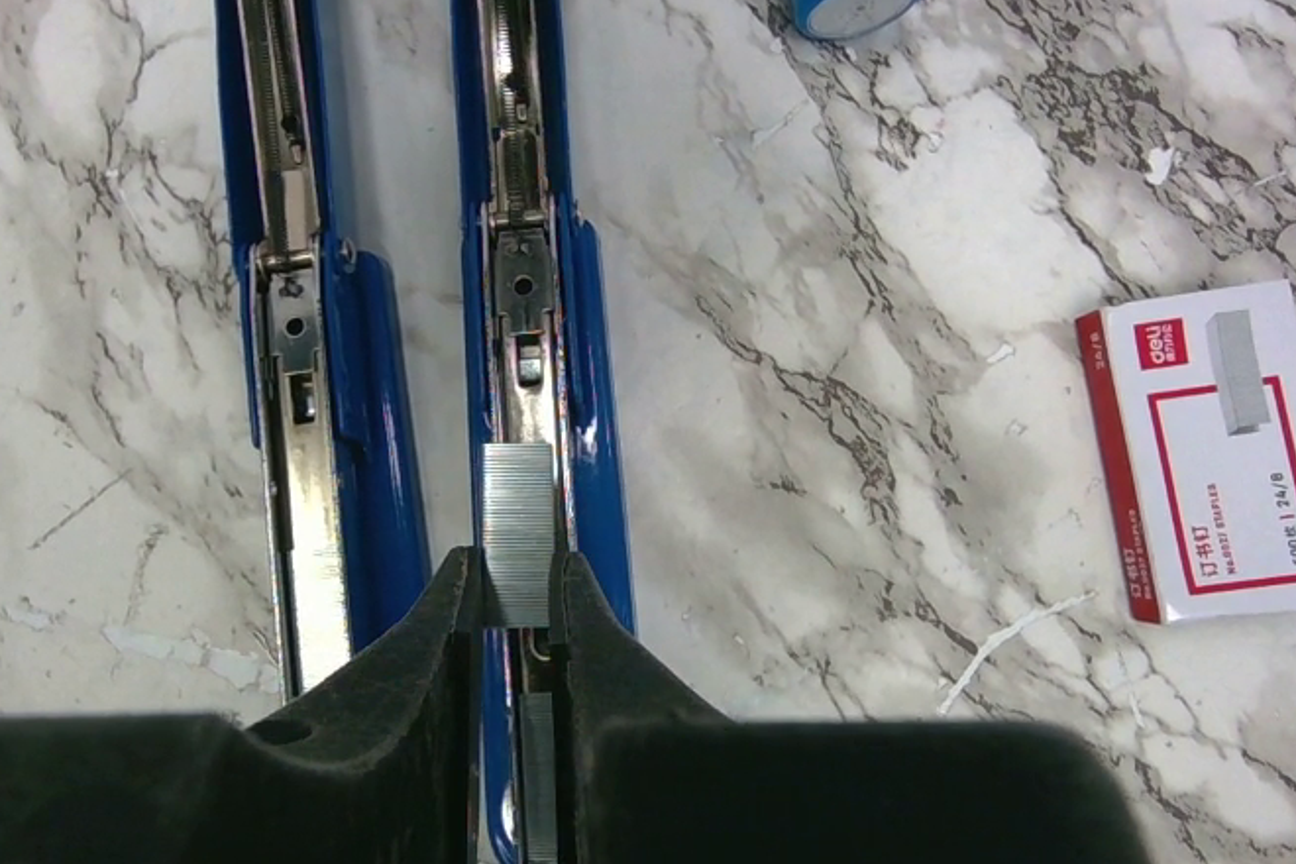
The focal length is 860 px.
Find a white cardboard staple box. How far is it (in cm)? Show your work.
Pixel: (1196, 368)
Edge pixels: (1184, 296), (1246, 614)
Size in pixels = √((1246 − 1184)² + (614 − 296)²) = 324 px
Physical size ≈ 6.7 cm
Distance from the camera = focal length × physical size / size in pixels = 860 × 6.7 / 324 = 17.8 cm
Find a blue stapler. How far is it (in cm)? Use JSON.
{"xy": [317, 289], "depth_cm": 17.8}
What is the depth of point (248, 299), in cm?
17.9
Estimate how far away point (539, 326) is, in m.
0.175
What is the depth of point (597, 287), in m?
0.196
